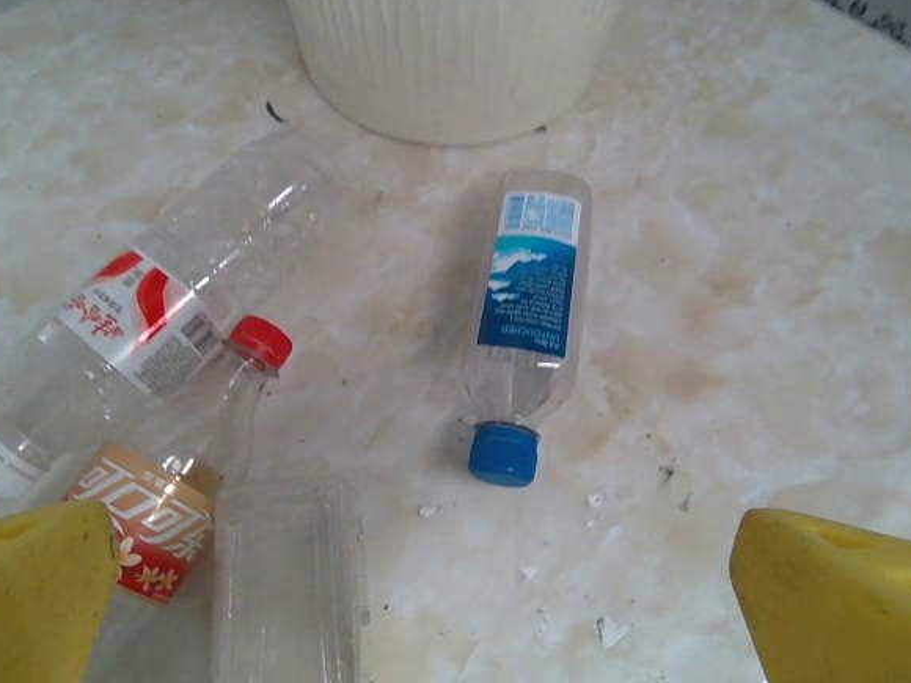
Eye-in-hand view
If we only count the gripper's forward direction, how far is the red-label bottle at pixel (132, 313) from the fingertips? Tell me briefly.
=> 18.3 cm forward.
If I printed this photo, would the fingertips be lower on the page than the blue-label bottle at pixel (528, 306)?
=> Yes.
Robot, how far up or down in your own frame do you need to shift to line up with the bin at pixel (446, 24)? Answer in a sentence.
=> Nudge it 6.6 cm up.
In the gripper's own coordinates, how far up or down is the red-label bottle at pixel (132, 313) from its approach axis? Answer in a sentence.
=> The TCP, moving up or down in gripper coordinates to center on the red-label bottle at pixel (132, 313), needs to go 5.3 cm down.
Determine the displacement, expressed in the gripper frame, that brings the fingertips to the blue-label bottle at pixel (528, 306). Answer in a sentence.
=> The gripper should go 4.8 cm right, 5.2 cm down and 19.0 cm forward.
